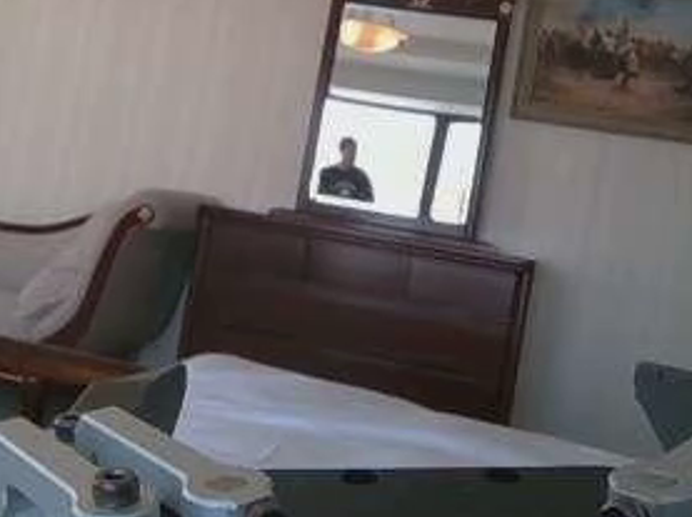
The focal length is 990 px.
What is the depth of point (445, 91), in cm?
369.3
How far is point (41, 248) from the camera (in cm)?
385.7
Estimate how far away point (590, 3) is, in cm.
364.5
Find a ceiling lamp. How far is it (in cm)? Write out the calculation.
Pixel: (363, 33)
Edge pixels: (341, 34), (408, 34)
Span in the image = 408 - 341 = 67 px
Actual span ≈ 25.9 cm
Distance from the camera = focal length · actual span / span in the image = 990 · 25.9 / 67 = 382.7 cm
